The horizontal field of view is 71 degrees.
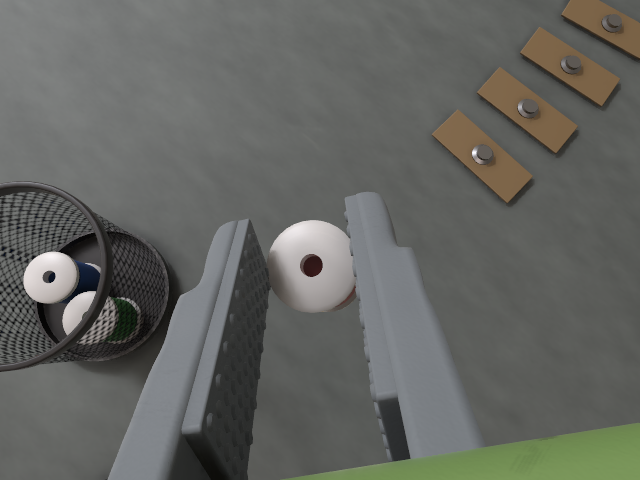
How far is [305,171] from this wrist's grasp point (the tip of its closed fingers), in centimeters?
16.6

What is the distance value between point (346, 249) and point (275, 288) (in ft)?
0.080

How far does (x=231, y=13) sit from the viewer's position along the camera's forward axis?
332 millimetres

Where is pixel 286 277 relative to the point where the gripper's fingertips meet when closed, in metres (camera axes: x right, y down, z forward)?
(-0.005, 0.019, -0.012)

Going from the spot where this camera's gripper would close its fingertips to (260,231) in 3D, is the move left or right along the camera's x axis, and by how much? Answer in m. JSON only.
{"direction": "left", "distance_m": 0.035}

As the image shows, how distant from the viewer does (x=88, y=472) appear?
0.263m

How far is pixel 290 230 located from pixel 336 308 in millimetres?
46

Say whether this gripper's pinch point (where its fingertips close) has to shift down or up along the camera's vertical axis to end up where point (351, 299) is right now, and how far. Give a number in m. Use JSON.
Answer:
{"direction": "down", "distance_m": 0.030}

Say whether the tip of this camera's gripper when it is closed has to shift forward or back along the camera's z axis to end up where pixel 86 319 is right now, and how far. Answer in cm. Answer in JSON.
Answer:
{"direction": "forward", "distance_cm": 4.1}

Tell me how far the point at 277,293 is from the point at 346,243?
26 millimetres

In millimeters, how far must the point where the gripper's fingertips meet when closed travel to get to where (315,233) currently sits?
13

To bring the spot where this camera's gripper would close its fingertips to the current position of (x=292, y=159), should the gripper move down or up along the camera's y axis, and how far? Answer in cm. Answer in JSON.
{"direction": "up", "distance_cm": 4.8}

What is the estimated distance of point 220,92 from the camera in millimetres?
318

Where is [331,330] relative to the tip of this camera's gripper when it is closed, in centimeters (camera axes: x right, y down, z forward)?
(1.2, 6.5, 13.9)

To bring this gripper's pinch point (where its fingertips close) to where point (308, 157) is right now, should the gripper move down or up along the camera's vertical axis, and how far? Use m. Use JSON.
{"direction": "up", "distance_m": 0.050}

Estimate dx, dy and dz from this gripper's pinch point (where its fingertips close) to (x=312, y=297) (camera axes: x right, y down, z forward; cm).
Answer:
(0.2, 2.5, -1.4)

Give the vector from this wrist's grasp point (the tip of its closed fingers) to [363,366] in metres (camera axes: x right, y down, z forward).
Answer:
(0.032, 0.087, 0.135)

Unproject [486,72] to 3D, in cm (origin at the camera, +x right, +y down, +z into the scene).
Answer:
(12.2, -12.3, 32.8)

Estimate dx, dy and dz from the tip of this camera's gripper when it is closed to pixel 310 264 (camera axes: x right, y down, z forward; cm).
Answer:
(0.2, 1.5, -0.6)

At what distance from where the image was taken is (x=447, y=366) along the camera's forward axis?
0.069m
